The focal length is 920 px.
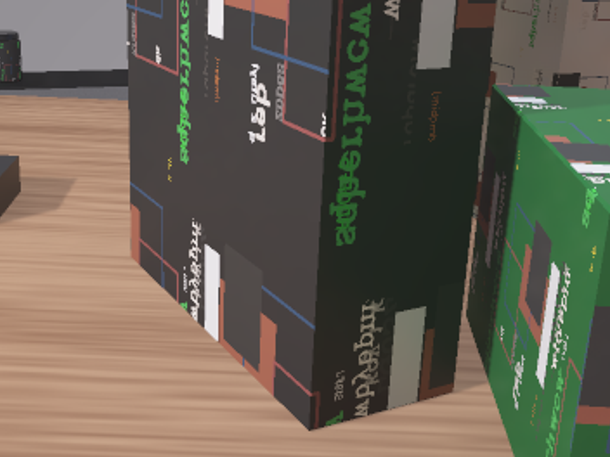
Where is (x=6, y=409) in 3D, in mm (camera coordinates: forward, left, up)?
(293, 95, -58)

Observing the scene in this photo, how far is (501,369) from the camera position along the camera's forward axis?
0.995ft

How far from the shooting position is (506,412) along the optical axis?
0.959ft

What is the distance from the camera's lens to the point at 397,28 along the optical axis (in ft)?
0.84

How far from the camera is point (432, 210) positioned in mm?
285

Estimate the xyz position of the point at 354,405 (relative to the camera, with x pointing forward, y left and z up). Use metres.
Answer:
(0.294, -0.016, -0.057)

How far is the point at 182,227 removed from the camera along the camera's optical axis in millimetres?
358

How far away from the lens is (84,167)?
0.56m

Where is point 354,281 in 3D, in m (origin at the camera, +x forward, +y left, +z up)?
(0.278, -0.015, -0.016)

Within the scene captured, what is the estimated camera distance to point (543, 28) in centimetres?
43.2

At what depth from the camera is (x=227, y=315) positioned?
0.33 metres

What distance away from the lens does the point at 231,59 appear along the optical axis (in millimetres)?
302
